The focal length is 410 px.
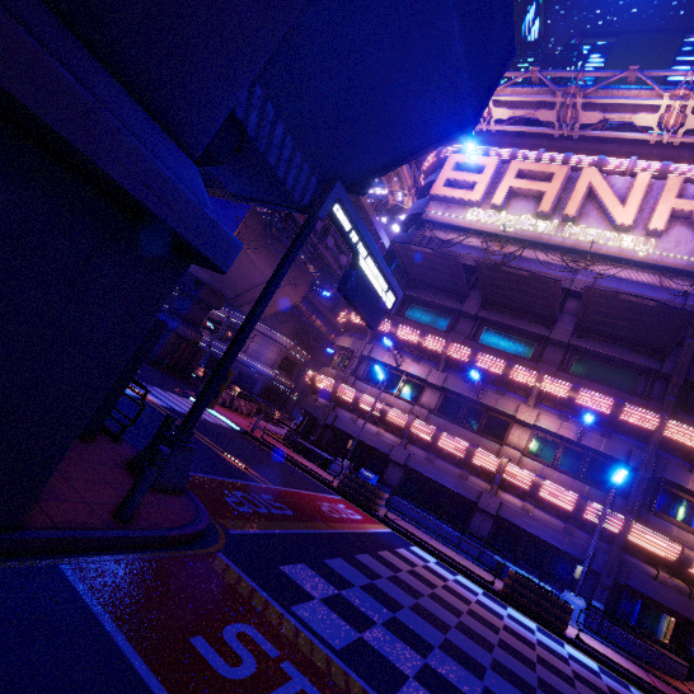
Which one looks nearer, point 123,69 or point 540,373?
point 123,69

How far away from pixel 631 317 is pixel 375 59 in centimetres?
1592

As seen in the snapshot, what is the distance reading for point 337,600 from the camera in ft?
24.0

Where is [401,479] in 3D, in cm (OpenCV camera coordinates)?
(293, 716, 2201)

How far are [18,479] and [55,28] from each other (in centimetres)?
421

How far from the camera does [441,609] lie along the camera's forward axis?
390 inches

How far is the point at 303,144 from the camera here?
957cm

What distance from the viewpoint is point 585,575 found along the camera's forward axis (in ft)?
57.1

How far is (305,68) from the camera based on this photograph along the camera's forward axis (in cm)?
818

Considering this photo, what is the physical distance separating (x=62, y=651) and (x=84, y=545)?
160cm

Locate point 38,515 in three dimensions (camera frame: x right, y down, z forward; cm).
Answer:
(-357, 195, 485)

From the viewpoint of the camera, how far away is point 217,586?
18.9ft

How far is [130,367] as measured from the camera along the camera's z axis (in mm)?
8283

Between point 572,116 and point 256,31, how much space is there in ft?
80.6

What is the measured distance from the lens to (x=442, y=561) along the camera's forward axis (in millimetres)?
15597

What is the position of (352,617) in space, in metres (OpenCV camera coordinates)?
(0.10, 4.60, 6.99)

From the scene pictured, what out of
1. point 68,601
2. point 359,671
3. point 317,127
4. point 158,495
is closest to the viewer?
point 68,601

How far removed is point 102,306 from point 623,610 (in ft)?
72.0

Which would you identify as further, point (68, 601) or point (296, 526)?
point (296, 526)

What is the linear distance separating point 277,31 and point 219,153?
3.97 m

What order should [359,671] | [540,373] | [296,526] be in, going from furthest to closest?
[540,373] > [296,526] > [359,671]

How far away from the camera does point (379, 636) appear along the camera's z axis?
681 centimetres

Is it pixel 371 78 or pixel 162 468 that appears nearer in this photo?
pixel 162 468
